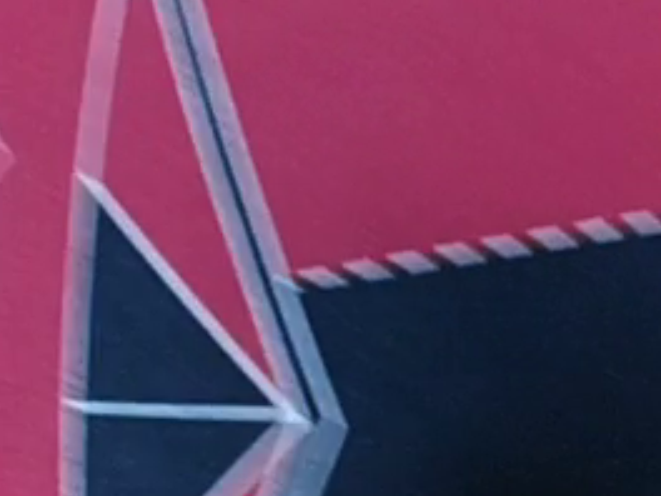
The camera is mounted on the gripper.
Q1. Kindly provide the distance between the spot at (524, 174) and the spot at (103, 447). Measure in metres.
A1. 0.086 m.

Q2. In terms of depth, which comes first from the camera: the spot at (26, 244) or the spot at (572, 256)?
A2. The spot at (572, 256).

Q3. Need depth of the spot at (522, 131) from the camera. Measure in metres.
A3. 0.138 m.

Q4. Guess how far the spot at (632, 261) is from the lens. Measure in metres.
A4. 0.130 m.

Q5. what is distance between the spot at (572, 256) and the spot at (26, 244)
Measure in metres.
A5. 0.099 m.

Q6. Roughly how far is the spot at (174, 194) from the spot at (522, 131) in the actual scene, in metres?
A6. 0.061 m.

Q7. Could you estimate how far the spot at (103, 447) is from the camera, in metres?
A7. 0.145 m.

